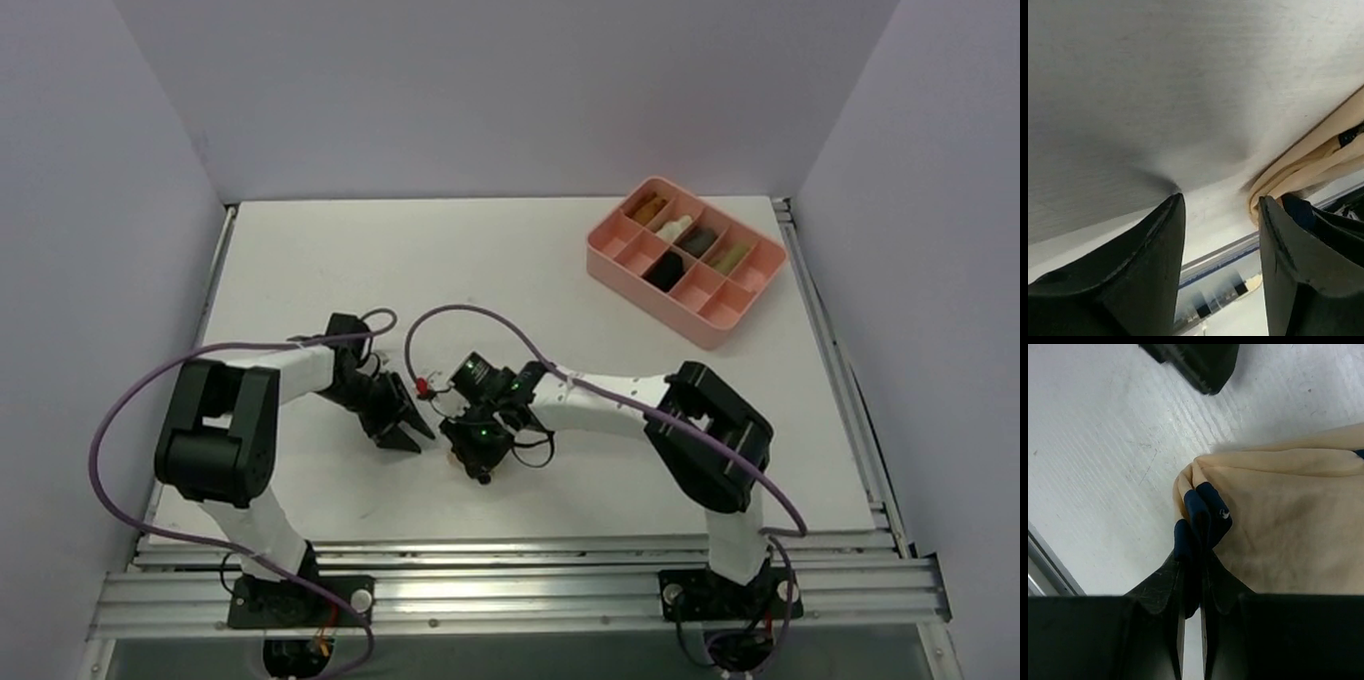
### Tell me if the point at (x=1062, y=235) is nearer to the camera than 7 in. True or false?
True.

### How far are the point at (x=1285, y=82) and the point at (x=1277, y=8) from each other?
~1.4 in.

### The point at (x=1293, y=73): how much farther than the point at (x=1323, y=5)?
~0.9 in.

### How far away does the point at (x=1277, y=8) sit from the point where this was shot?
~3.1 in.

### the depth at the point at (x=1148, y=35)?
~2.7 in.

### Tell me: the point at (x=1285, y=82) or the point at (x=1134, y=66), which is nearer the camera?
The point at (x=1134, y=66).

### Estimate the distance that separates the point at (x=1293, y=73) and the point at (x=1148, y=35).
~2.2 in.

